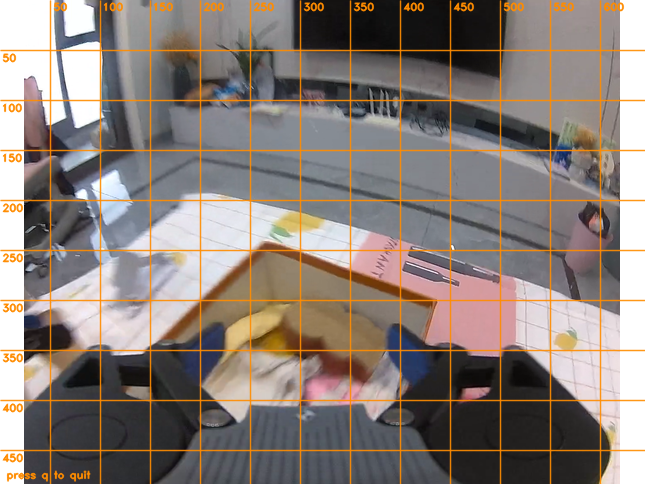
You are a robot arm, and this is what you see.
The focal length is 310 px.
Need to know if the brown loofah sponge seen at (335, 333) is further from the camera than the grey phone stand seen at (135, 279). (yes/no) No.
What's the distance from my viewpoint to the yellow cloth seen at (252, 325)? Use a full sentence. The distance from the camera to the yellow cloth seen at (252, 325) comes out to 0.33 m.
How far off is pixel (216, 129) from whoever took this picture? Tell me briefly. Along the camera's viewing axis, pixel (216, 129) is 2.04 m out.
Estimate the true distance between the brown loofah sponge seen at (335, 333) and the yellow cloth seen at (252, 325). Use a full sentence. The distance separating the brown loofah sponge seen at (335, 333) and the yellow cloth seen at (252, 325) is roughly 0.09 m.
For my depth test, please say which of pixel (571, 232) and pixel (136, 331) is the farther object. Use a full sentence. Of the two, pixel (571, 232) and pixel (136, 331), the farther is pixel (571, 232).
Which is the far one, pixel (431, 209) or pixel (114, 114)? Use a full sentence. In this photo, of pixel (431, 209) and pixel (114, 114), the more distant one is pixel (114, 114).
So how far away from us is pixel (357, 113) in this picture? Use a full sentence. The estimated depth of pixel (357, 113) from the camera is 1.66 m.
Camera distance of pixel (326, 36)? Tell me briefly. The scene depth at pixel (326, 36) is 1.50 m.
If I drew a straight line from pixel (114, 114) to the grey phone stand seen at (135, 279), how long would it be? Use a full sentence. A string stretched from pixel (114, 114) to the grey phone stand seen at (135, 279) would measure 2.43 m.
